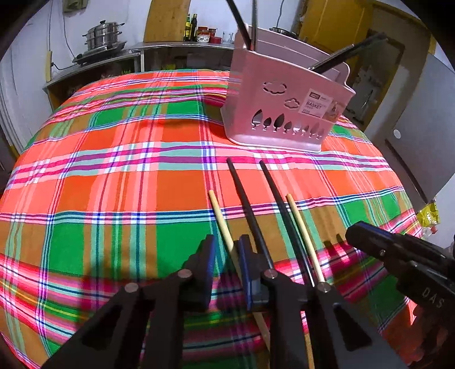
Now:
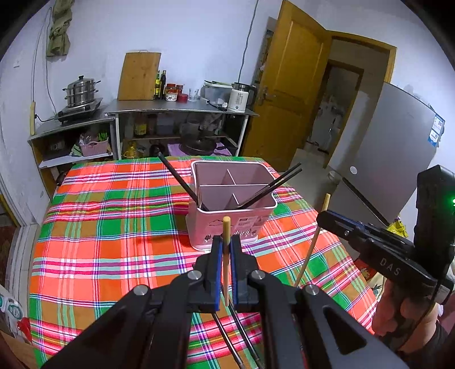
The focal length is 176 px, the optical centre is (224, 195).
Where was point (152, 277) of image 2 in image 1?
[150, 171]
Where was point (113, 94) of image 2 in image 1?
[138, 37]
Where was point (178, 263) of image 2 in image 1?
[203, 154]
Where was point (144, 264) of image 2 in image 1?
[142, 153]
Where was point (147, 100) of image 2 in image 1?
[176, 41]
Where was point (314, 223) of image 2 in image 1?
[378, 158]
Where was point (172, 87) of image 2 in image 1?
[204, 30]
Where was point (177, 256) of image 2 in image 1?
[203, 145]
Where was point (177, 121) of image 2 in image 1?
[209, 63]
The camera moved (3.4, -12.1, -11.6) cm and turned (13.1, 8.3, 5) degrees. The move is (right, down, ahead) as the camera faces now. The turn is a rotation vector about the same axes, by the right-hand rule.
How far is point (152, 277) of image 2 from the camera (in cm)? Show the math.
In image 1: (150, 171)
Lens distortion: too large to triangulate
Depth ≈ 25.5 cm
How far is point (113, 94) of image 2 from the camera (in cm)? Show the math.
In image 1: (138, 37)
Lens distortion: too large to triangulate
Depth ≈ 108.5 cm
